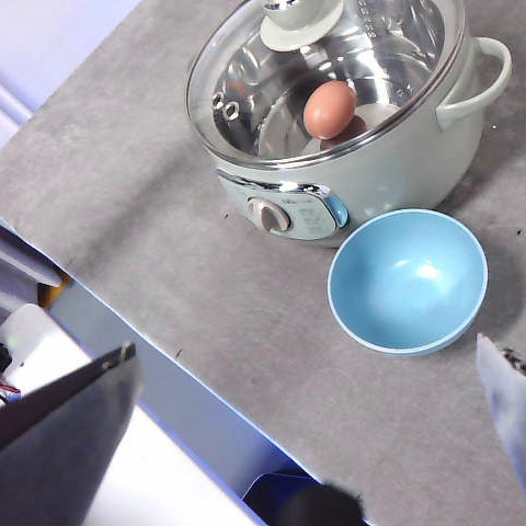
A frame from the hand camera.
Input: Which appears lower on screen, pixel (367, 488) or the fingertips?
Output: In the photo, pixel (367, 488) appears lower than the fingertips.
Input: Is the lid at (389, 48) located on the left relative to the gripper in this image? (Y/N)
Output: N
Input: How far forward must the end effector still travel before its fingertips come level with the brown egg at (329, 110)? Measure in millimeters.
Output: Approximately 343 millimeters.
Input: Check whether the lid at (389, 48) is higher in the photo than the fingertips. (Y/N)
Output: Y.
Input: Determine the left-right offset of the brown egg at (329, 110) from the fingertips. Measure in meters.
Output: It comes to 0.014 meters to the right.
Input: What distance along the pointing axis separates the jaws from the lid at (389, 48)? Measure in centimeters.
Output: 37.5 centimeters from the fingertips.
